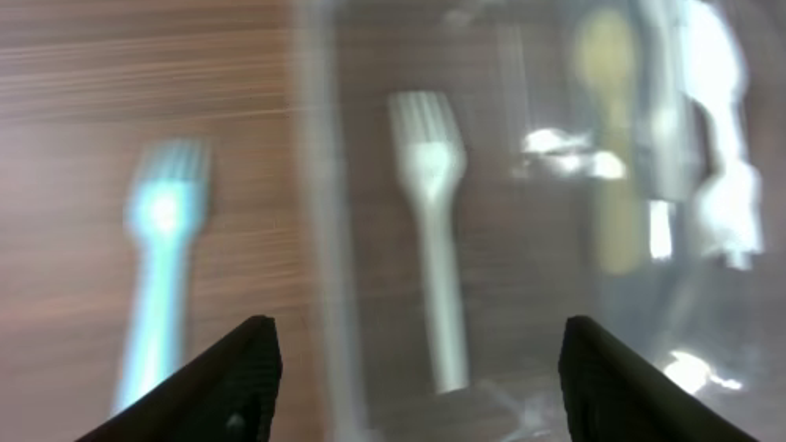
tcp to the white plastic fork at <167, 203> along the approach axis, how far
15.4 centimetres.
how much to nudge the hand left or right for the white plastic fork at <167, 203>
Left: 13.2 centimetres.
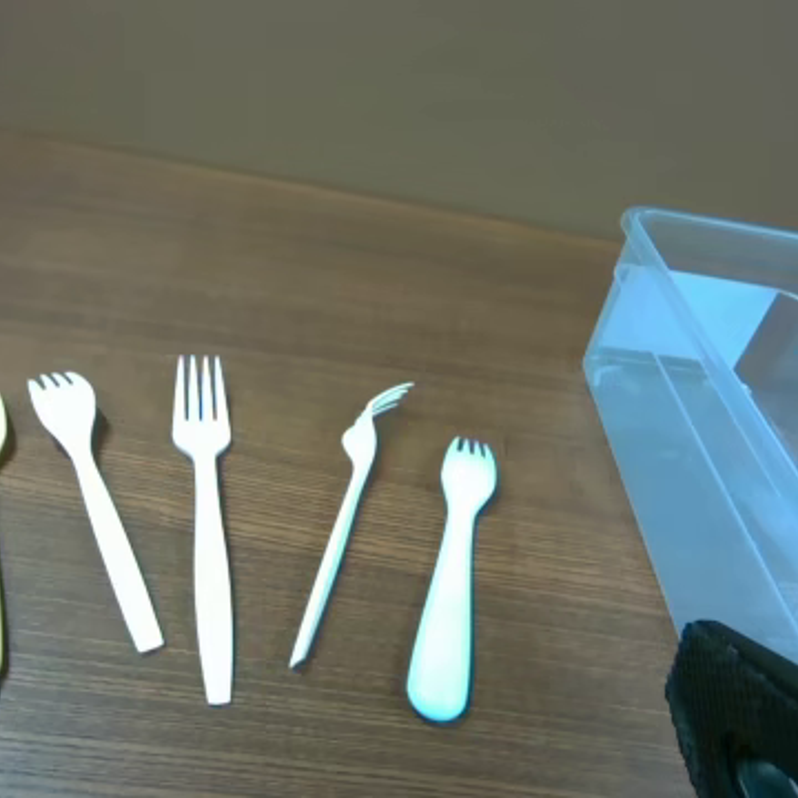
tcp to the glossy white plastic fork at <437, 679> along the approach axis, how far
11.8 centimetres.
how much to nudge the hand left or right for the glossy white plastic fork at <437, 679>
Right: 3.7 centimetres.
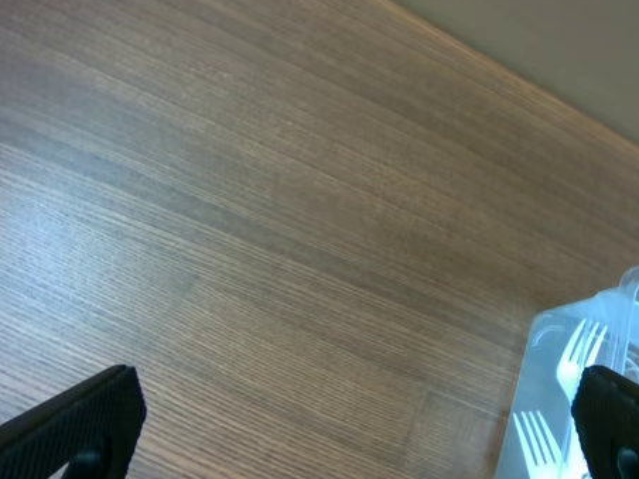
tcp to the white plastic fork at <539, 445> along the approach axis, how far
14.1 centimetres.
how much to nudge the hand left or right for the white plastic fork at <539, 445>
Right: 12.0 centimetres.
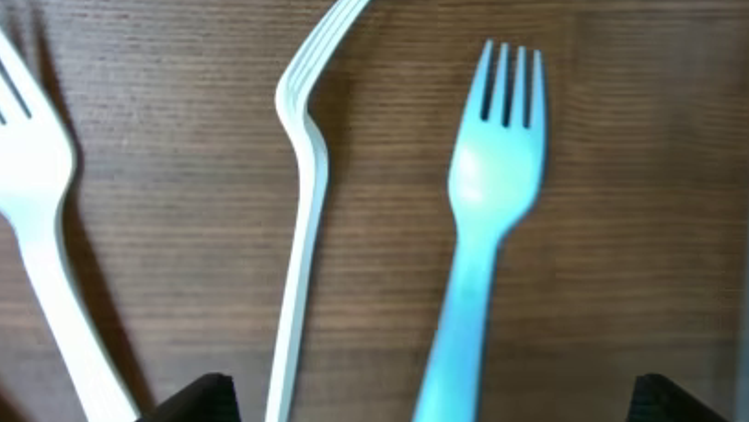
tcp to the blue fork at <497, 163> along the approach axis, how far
8.5 centimetres.
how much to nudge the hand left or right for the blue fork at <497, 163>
Right: 1.7 centimetres.
